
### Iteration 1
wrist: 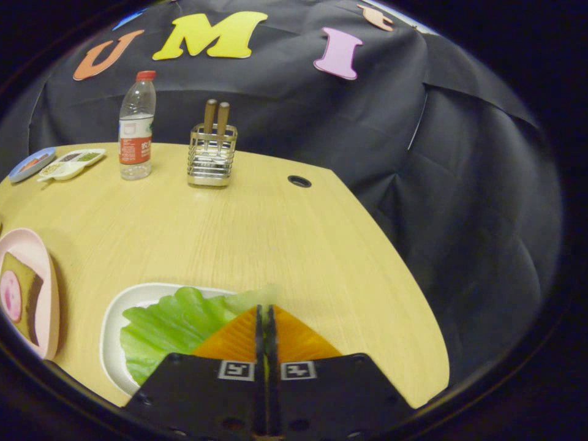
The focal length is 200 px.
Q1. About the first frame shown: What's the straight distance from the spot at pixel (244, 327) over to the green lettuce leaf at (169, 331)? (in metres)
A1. 0.062

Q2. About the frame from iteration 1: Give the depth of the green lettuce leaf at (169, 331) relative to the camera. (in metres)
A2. 0.101


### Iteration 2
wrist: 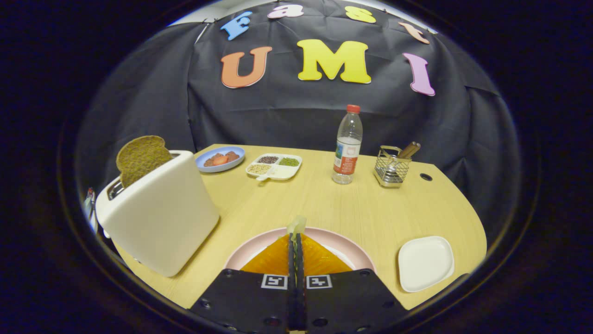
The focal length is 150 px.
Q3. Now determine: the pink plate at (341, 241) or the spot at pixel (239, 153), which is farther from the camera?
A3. spot at pixel (239, 153)

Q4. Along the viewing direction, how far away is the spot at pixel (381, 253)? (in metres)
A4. 0.186

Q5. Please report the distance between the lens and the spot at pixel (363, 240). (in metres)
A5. 0.219

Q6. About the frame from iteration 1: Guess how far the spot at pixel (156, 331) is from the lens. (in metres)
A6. 0.094

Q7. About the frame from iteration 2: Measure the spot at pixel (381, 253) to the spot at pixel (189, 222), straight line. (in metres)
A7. 0.316


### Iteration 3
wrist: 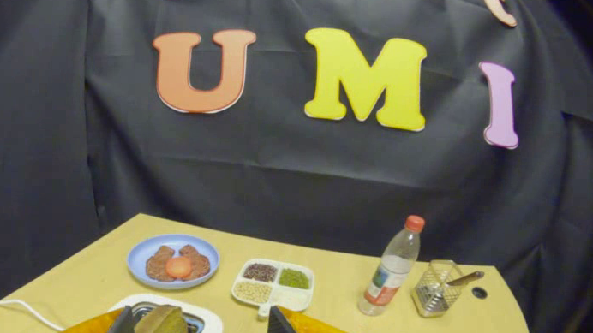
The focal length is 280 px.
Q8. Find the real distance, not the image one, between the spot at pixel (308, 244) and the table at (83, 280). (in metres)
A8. 0.630

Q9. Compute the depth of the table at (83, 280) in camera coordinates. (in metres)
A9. 0.369


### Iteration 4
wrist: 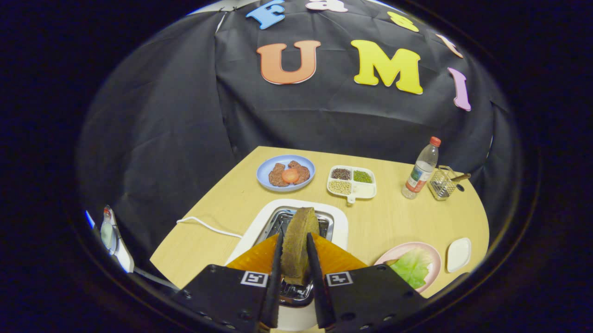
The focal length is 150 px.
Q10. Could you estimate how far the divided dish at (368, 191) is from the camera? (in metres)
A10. 0.424

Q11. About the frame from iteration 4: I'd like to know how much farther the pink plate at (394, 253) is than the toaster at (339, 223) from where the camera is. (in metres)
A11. 0.054

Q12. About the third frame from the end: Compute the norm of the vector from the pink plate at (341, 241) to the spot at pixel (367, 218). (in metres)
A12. 0.108

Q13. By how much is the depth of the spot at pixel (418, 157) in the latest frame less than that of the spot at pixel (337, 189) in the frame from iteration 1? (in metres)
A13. 0.186

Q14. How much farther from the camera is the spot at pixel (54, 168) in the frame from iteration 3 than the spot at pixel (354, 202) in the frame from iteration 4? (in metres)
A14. 0.224

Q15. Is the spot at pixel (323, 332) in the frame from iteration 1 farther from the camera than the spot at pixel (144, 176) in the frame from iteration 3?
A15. no

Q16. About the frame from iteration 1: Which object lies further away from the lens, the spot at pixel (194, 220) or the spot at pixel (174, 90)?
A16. spot at pixel (174, 90)

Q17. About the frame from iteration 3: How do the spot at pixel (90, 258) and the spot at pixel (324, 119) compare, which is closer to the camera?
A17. spot at pixel (90, 258)

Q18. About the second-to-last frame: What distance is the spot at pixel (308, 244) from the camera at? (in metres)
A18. 0.820

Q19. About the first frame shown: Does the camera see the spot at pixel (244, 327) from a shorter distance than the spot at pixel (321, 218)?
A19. yes

